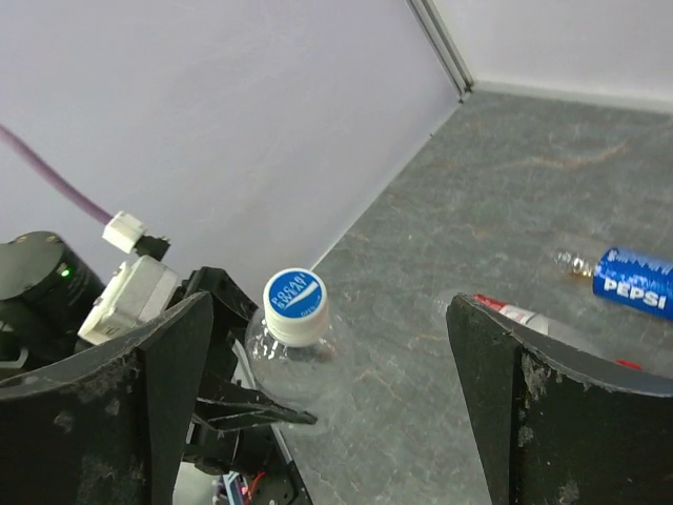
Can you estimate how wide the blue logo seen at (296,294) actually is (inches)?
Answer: approx. 0.9 inches
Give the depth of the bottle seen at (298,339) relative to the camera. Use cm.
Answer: approx. 19.5 centimeters
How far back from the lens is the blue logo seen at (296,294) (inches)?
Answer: approx. 7.4 inches
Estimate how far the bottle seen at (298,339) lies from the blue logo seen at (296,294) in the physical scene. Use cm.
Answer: approx. 2.3 centimeters
